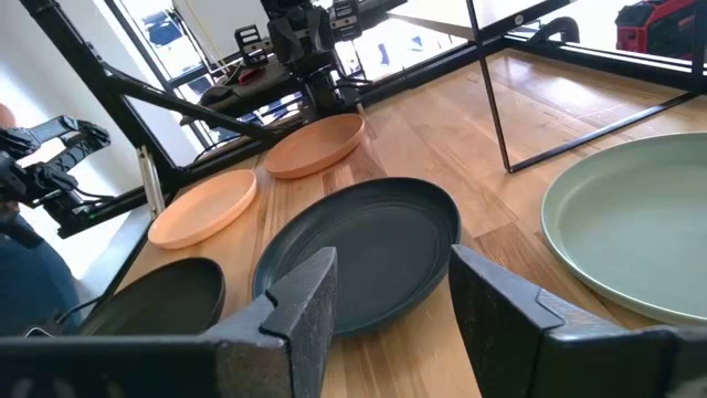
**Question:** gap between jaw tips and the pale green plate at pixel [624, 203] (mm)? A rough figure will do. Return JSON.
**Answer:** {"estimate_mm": 267}

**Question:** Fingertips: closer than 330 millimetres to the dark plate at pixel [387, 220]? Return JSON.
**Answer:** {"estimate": true}

